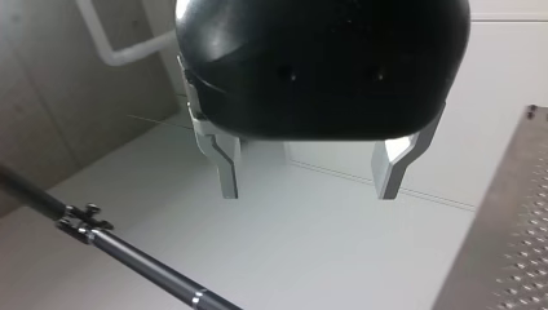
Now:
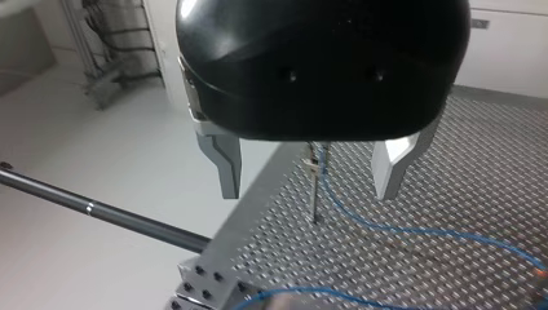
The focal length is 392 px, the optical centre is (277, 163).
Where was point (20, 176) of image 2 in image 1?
[119, 241]
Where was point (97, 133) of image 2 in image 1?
[211, 179]
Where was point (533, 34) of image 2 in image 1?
out of view
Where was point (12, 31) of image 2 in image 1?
[141, 80]
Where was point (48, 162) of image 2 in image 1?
[163, 207]
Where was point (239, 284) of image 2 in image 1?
out of view
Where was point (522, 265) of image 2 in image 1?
out of view
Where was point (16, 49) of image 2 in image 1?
[144, 97]
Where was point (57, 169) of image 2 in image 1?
[170, 216]
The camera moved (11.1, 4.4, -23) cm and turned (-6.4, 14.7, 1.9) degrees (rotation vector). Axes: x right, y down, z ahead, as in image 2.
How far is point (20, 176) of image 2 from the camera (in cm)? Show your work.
In image 1: (119, 241)
Lens distortion: small
Corrected for the turn = (119, 241) rotated by (6.4, -14.7, -1.9) degrees = (-8, 212)
Parallax in y = 212 - 176 = 36 px
Pixels from centre = 212 - 163 = 49 px
Depth = (focal length × move down - pixels from centre × move ahead) / parallax = (392 × 4.4 - 49 × (-23)) / 36 = (1724.8 - (-1127)) / 36 = 2851.8 / 36 = 79.2 cm
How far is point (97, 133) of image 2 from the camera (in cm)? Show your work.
In image 1: (211, 179)
Lens distortion: small
Corrected for the turn = (211, 179) rotated by (6.4, -14.7, -1.9) degrees = (100, 139)
Parallax in y = 139 - 133 = 6 px, too small to triangulate
Depth by eye ≈ 206.5 cm
